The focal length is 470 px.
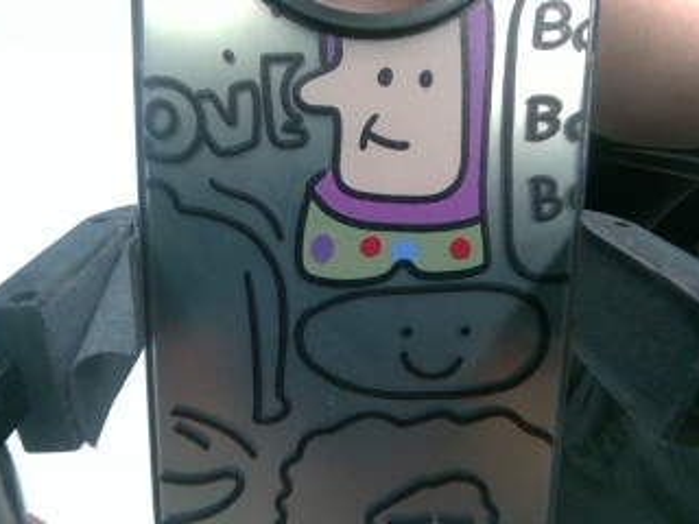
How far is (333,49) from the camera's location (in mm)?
68

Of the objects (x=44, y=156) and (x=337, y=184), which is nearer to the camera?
(x=337, y=184)

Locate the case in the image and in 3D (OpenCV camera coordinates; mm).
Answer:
(365,274), at (2, 2, 75)

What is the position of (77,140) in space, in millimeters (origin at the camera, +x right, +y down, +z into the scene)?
(-131, -58, 220)

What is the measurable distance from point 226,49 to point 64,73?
24.8 cm

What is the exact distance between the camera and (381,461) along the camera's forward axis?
0.269 ft

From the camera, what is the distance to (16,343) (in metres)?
0.060

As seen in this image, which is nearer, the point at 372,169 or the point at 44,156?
the point at 372,169

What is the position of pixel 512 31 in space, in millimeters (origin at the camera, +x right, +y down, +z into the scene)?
(24, -34, 70)

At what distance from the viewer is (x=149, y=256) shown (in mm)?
73

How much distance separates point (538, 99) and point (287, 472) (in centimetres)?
7.3

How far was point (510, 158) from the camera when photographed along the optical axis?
0.073 m

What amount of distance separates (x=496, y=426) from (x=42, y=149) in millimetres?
224

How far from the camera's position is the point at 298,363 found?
0.253 ft

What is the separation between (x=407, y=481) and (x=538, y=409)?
26 mm

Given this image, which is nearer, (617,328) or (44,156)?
(617,328)

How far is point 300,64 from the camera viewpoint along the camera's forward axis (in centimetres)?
6.8

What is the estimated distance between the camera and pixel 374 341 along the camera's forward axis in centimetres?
7.7
